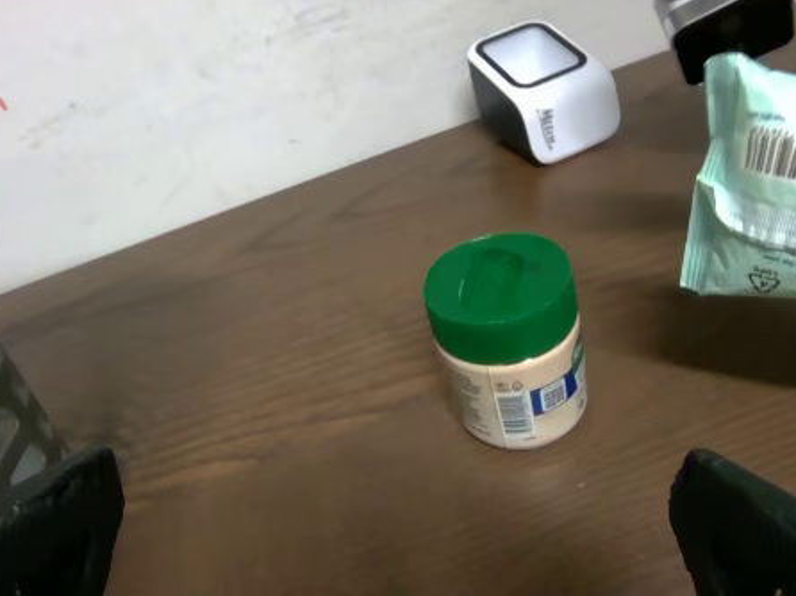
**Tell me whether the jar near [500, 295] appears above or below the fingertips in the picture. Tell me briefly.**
The jar near [500, 295] appears above the fingertips in the picture.

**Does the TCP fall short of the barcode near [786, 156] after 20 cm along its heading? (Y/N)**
N

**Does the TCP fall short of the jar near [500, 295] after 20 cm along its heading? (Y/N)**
N

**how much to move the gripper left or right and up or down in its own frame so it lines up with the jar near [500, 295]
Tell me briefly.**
Go 0.05 m right and 0.04 m down.

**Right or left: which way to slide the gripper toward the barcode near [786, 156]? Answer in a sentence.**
Horizontally, the barcode near [786, 156] is offset from the gripper to the right.

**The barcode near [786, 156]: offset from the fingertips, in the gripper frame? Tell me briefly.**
Move 0.12 m right, 0.03 m up and 0.11 m forward.

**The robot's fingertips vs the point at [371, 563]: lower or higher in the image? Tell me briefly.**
The robot's fingertips are higher in the image.

